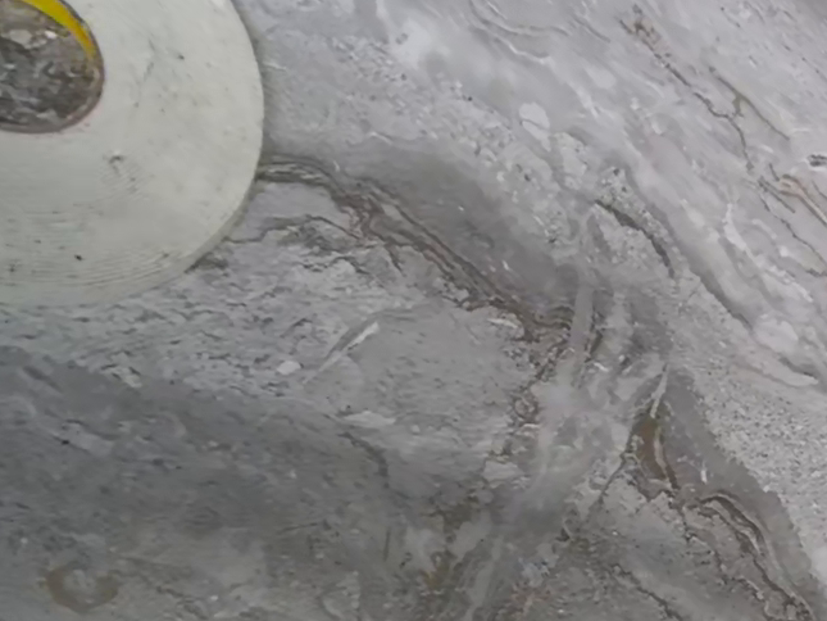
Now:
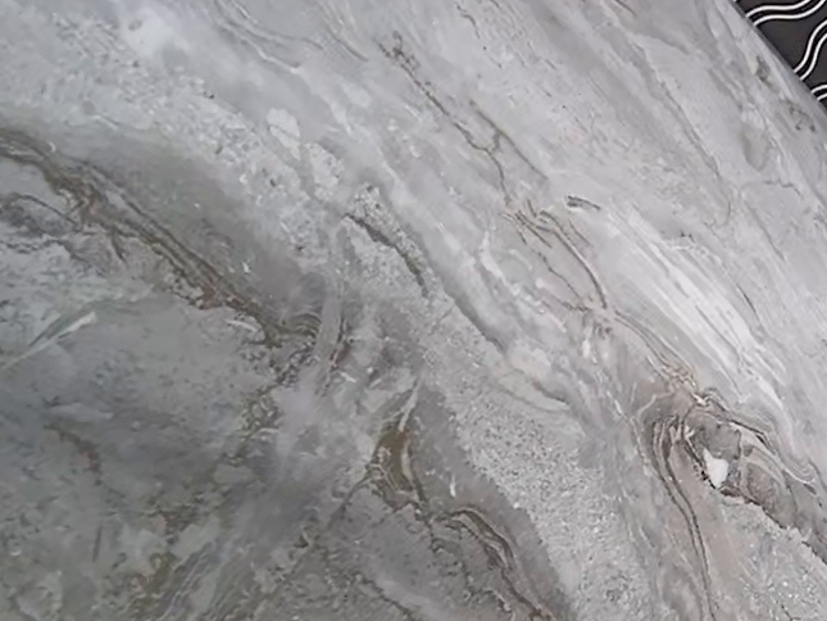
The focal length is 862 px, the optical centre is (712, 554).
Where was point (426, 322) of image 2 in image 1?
[673, 304]
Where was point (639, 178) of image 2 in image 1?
out of view
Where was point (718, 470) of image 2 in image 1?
out of view
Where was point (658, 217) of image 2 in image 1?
out of view
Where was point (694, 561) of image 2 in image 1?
out of view
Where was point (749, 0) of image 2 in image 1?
out of view
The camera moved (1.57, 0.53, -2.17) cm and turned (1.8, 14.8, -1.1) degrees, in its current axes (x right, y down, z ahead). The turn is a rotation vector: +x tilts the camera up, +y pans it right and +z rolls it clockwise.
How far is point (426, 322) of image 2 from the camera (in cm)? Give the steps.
In image 1: (673, 304)
Lens distortion: small, but non-square pixels can throw off triangulation
Estimated depth ~ 35.2 cm
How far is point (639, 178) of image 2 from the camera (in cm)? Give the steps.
In image 1: out of view, so can't triangulate
Estimated depth ~ 47.0 cm
